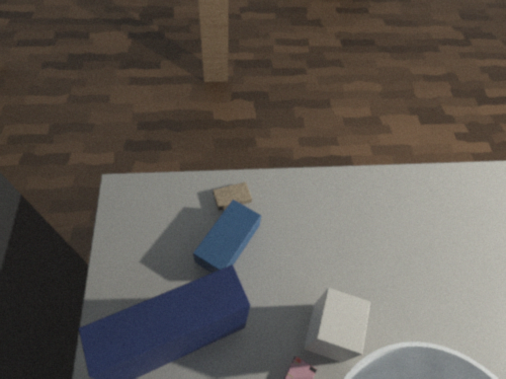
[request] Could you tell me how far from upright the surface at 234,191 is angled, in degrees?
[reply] around 90°
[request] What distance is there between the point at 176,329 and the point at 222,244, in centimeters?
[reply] around 17.2 cm
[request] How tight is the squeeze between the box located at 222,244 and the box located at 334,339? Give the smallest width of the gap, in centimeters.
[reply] around 13.2 cm
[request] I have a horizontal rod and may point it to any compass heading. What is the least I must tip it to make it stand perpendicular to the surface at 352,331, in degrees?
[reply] around 90°
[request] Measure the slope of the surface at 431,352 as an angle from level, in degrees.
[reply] around 81°
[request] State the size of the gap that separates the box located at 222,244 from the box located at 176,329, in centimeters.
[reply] around 2.5 cm
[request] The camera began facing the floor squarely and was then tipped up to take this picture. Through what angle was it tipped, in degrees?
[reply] around 31°
